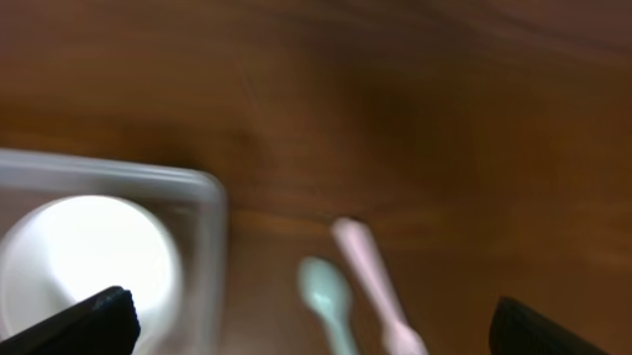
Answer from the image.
<question>I want to know how far the spot at pixel (109,12) is from the camera. Measure in m.</question>
<answer>0.386 metres from the camera.</answer>
<question>I want to know how far the spot at pixel (554,233) is from the camera. Measure in m.</question>
<answer>0.404 metres from the camera.</answer>
<question>I want to know how far the spot at pixel (573,51) is from the camera. Measure in m.</question>
<answer>0.445 metres from the camera.</answer>
